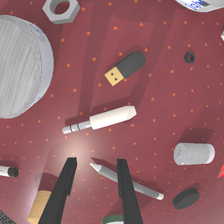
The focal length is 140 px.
Q: fingertip offset to the pen located at (136,185) in gripper frame (inches)?
right by 1.9 inches, down by 2.7 inches, forward by 0.9 inches
Q: fingertip offset to the nut located at (191,58) in gripper frame (inches)?
right by 3.6 inches, up by 3.5 inches, forward by 1.2 inches
Q: fingertip offset to the plug located at (103,119) in gripper frame (inches)?
right by 0.2 inches, up by 1.3 inches, forward by 0.7 inches
Give me the range from the camera to the battery. (Unit: inches)
5.0 inches
Should the end effector go left or right so it's aligned with the battery?
right
